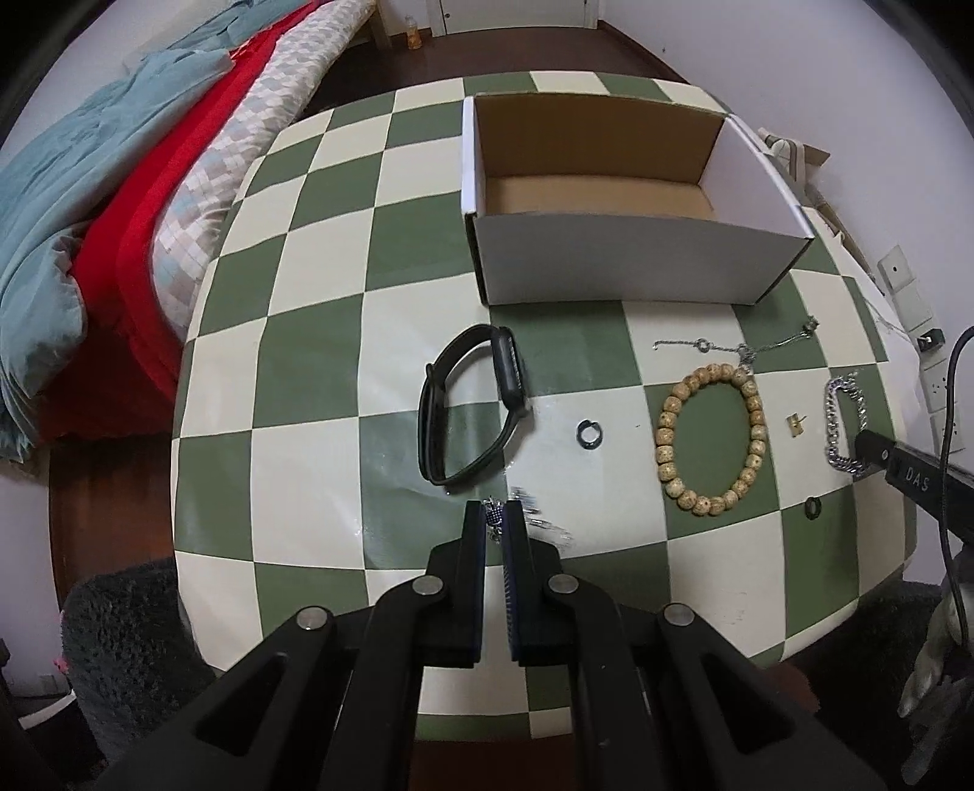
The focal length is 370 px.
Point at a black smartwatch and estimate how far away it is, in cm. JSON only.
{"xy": [502, 339], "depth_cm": 16.2}
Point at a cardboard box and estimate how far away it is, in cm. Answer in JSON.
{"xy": [586, 196], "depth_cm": 22.3}
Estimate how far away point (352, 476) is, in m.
0.19
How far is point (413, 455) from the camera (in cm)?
18.6
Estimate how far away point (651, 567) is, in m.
0.16
